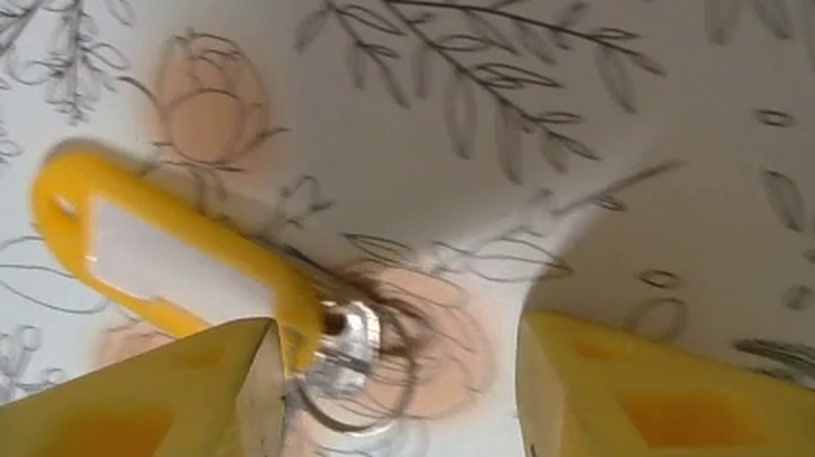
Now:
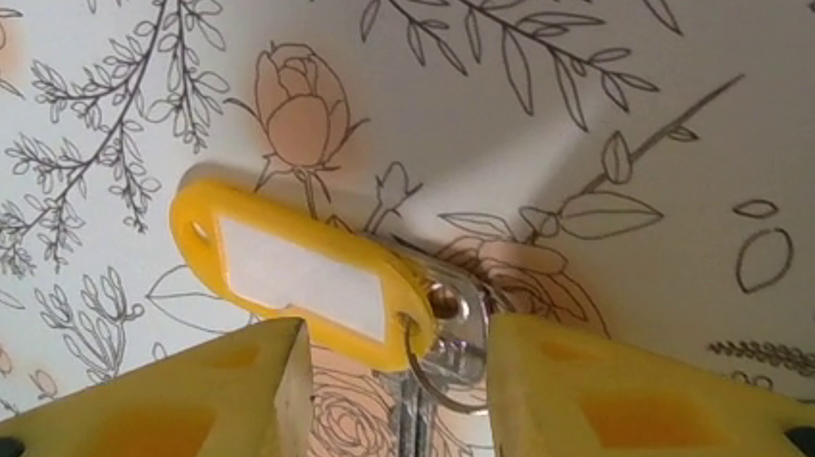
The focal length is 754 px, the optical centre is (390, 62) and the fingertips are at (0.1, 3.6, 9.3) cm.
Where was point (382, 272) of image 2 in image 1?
[276, 282]
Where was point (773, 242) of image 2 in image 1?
[667, 310]
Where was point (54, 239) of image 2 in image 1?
out of view
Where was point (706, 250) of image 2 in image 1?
[604, 307]
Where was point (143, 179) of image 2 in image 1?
out of view
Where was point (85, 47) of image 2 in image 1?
out of view
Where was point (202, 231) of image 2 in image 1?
[70, 207]
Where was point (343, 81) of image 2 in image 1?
[266, 86]
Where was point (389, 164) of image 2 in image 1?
[300, 177]
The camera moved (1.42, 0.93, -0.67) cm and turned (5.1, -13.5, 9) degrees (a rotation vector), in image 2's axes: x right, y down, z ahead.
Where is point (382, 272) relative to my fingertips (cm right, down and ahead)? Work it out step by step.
Match in image 1: (276, 282)
Lens distortion: small
With the camera's turn undone = (276, 282) rotated by (-5.1, 13.5, -9) degrees = (496, 358)
Disparity in x = 496 - 382 = 114 px
Pixels from centre = 496 - 390 = 106 px
Depth = (focal length · move right - pixels from centre · move ahead) / disparity = (754 · 1.42 - 106 · (-0.67)) / 114 = (1070.68 - (-71.02)) / 114 = 1141.7 / 114 = 10.0 cm
Right of the camera = (x - centre x) · depth / focal length = (382 - 390) · 10.0 / 754 = -0.1 cm
Down from the camera = (y - centre y) · depth / focal length = (272 - 62) · 10.0 / 754 = 2.8 cm
From the fingertips = (right, down, depth) - fingertips = (-0.1, 2.8, 10.0) - (0.1, 3.6, 9.3) = (-0.2, -0.8, 0.7) cm
Between the fingers? maybe
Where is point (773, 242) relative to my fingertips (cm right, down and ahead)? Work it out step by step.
Match in image 1: (667, 310)
Lens distortion: small
With the camera's turn undone = (667, 310) rotated by (-5.1, 13.5, -9) degrees = (957, 356)
Disparity in x = 957 - 773 = 184 px
Pixels from centre = 957 - 390 = 567 px
Depth = (focal length · move right - pixels from centre · move ahead) / disparity = (754 · 1.42 - 567 · (-0.67)) / 184 = (1070.68 - (-379.89)) / 184 = 1450.57 / 184 = 7.9 cm
Right of the camera = (x - centre x) · depth / focal length = (773 - 390) · 7.9 / 754 = 4.0 cm
Down from the camera = (y - centre y) · depth / focal length = (242 - 62) · 7.9 / 754 = 1.9 cm
From the fingertips = (right, down, depth) - fingertips = (4.0, 1.9, 7.9) - (0.1, 3.6, 9.3) = (3.9, -1.7, -1.4) cm
Between the fingers? no
